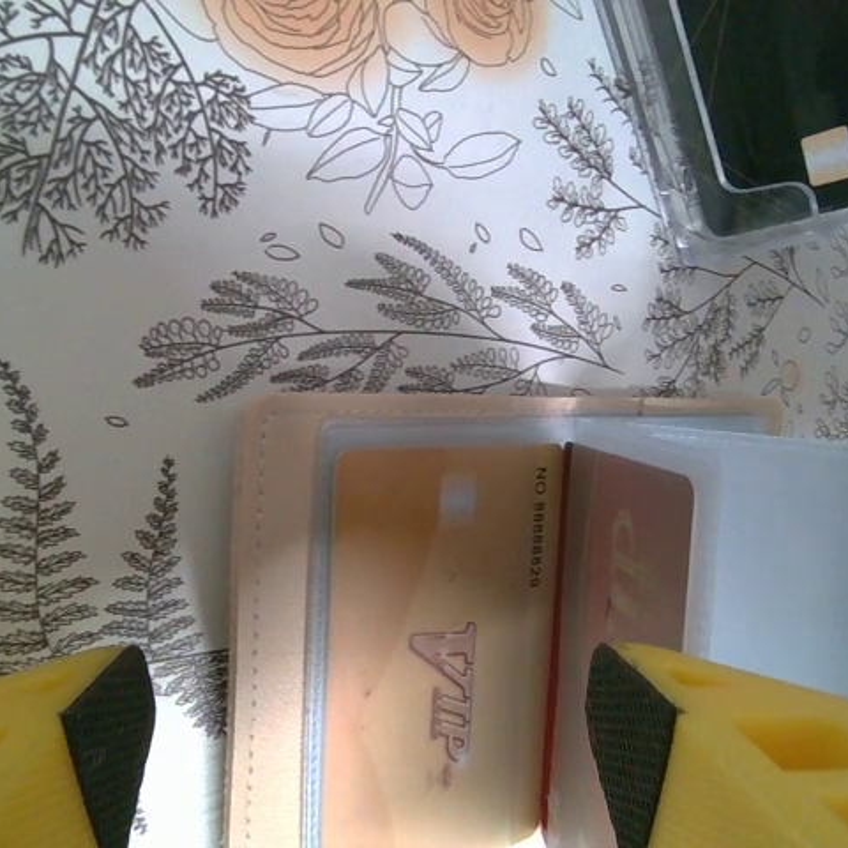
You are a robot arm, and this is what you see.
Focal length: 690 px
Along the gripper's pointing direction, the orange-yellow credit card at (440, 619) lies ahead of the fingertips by 3 cm.
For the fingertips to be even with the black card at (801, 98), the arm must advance 9 cm.
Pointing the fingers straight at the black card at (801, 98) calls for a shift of 9 cm right and 7 cm up.
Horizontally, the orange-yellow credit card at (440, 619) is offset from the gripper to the right.
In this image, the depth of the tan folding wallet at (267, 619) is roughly 12 cm.
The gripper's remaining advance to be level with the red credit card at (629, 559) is 3 cm.
